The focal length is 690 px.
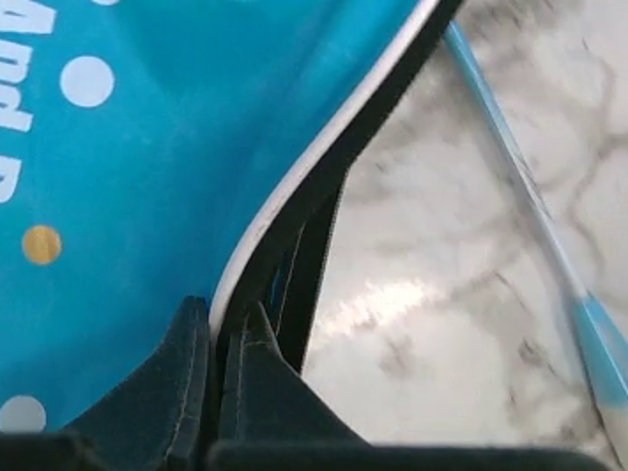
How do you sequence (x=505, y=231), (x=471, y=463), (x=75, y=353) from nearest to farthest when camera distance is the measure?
(x=471, y=463) < (x=75, y=353) < (x=505, y=231)

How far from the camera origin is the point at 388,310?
0.269m

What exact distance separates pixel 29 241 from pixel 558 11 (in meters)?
0.229

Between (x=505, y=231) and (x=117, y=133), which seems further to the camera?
(x=505, y=231)

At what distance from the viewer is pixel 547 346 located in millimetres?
295

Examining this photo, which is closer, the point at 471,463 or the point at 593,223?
the point at 471,463

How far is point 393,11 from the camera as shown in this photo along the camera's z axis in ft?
0.445

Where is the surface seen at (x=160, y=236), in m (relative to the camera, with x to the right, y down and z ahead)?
(-0.034, 0.000, 0.151)

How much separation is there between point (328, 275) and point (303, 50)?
12.6cm

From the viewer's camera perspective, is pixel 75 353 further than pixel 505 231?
No

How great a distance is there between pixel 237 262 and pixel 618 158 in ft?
0.758

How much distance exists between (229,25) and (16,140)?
0.185 ft

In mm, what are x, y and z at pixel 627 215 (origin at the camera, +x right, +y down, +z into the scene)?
(132, -9, 304)

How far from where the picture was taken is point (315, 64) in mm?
140

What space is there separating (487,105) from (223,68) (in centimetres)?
14.7

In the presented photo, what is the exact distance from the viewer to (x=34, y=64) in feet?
0.519

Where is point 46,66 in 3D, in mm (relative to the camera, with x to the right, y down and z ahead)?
(-63, -40, 158)

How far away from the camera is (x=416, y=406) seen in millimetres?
276

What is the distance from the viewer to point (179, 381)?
0.317 ft

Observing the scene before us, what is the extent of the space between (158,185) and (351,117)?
0.049 m

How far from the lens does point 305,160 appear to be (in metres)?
0.127

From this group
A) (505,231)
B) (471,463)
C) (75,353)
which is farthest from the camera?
(505,231)

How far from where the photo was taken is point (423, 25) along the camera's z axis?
0.131m
